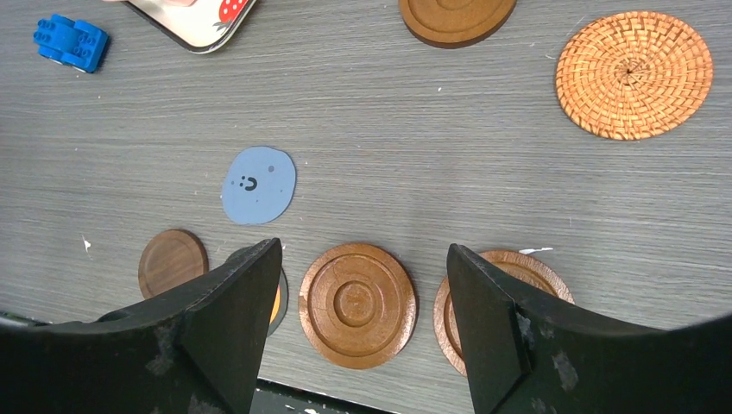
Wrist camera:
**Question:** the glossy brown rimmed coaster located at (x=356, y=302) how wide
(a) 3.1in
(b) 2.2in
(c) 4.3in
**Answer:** c

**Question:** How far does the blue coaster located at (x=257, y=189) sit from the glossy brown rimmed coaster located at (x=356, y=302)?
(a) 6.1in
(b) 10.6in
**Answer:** a

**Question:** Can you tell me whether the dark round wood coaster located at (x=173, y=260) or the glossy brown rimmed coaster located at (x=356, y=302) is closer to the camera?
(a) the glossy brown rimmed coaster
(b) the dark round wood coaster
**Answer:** a

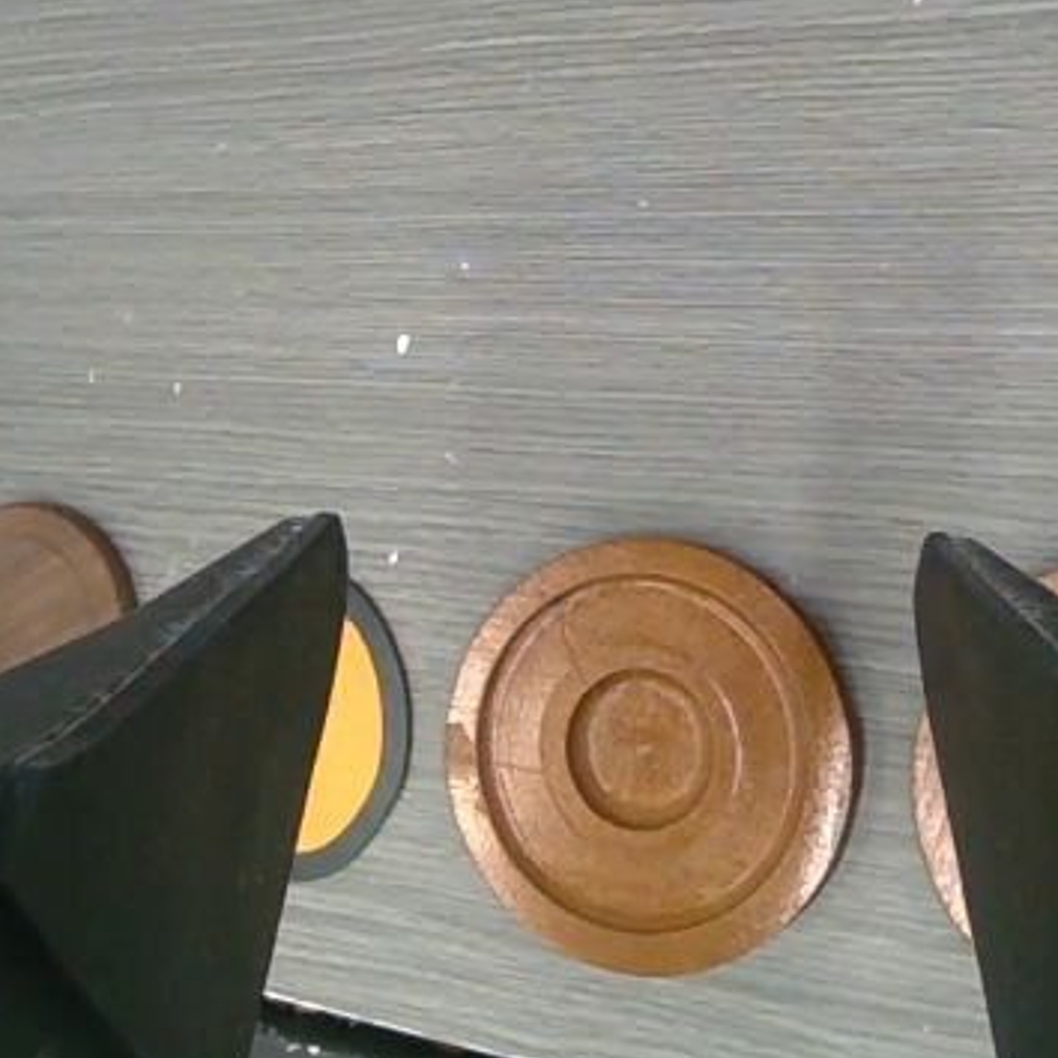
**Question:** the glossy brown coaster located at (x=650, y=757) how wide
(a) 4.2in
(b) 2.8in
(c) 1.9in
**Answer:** a

